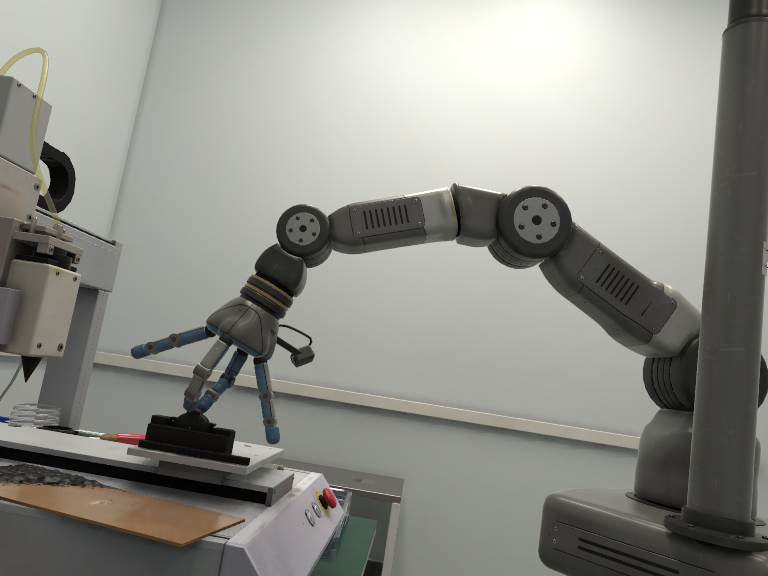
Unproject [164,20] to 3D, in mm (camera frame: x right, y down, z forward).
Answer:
(-801, -976, 2198)

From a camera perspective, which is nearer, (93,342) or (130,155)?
(93,342)

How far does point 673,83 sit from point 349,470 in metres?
1.676

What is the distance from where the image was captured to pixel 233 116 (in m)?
2.123

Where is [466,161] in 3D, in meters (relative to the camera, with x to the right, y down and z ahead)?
(0.280, -0.430, 2.047)

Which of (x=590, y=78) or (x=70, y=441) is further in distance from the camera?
(x=590, y=78)

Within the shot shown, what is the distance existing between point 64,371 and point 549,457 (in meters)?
1.429

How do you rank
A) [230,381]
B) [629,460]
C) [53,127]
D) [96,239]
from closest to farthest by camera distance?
[230,381]
[96,239]
[53,127]
[629,460]

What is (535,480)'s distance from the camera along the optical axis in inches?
73.78

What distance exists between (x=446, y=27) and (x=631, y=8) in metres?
0.644

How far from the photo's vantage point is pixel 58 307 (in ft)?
2.070

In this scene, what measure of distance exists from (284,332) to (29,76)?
1015 millimetres

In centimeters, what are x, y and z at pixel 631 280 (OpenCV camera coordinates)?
(29.1, -0.9, 70.8)

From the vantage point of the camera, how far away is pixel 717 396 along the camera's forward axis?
21.83 inches

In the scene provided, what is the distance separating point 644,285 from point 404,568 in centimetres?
146.1

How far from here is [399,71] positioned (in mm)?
2112

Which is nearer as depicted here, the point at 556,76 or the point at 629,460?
the point at 629,460

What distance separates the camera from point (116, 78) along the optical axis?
1994 mm

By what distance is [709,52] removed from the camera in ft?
6.742

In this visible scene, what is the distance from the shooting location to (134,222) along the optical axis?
2.084 metres

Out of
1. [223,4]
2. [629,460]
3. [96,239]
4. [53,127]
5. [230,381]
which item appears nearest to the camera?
[230,381]

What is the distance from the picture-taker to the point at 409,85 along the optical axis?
2102mm

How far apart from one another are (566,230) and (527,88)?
152.9cm
